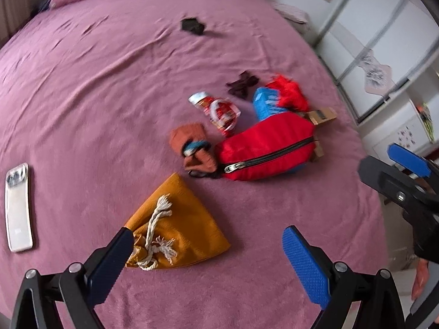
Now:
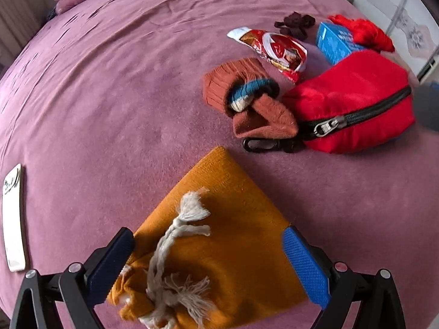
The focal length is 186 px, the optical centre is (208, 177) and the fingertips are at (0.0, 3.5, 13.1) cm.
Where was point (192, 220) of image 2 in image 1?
[163, 207]
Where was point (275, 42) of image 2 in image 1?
[219, 108]
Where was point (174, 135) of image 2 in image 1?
[151, 164]
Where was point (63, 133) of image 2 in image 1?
[72, 148]
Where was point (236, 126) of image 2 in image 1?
[185, 163]
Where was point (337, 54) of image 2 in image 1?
[262, 114]
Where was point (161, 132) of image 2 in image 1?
[144, 161]
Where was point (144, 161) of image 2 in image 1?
[134, 177]
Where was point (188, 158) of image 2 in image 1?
[159, 177]
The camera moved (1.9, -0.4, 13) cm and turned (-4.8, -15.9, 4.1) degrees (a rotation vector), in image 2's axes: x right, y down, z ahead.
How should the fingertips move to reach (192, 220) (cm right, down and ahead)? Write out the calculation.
In image 1: (163, 207)
Lens distortion: small
Corrected for the turn = (163, 207) rotated by (4.8, 15.9, -4.1) degrees = (217, 192)
Parallax in y = 192 - 220 = -28 px
Pixels from centre = 192 - 177 = 15 px
Depth = (focal length * move down - pixels from centre * move ahead) / parallax = (186 * (-0.4) - 15 * 13) / (-28) = (-74.4 - 195) / (-28) = -269.4 / (-28) = 9.6 cm
Right of the camera = (x - centre x) * depth / focal length = (192 - 208) * 9.6 / 186 = -0.8 cm
Down from the camera = (y - centre y) * depth / focal length = (220 - 177) * 9.6 / 186 = 2.2 cm
From the fingertips = (right, down, depth) - fingertips = (-0.8, 2.2, 9.6) - (0.0, 3.5, 13.1) = (-0.8, -1.3, -3.5) cm
If I closed now, would that point be between the fingertips? no
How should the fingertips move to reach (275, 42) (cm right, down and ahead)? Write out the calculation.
In image 1: (219, 108)
Lens distortion: too large to triangulate
Depth ≈ 14.9 cm
Right of the camera ≈ 7.2 cm
Down from the camera ≈ -14.3 cm
From the fingertips = (right, down, depth) - fingertips = (7.2, -14.3, 14.9) - (0.0, 3.5, 13.1) = (7.2, -17.8, 1.8) cm
If I closed now, would that point be between the fingertips? no
